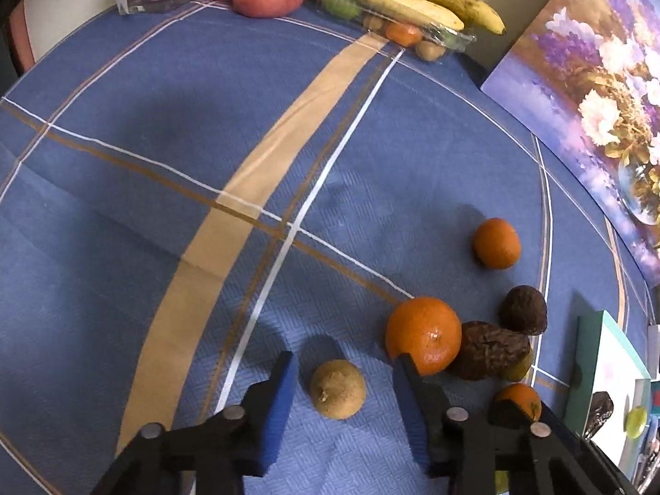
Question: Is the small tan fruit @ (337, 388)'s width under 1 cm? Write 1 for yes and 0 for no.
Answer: 0

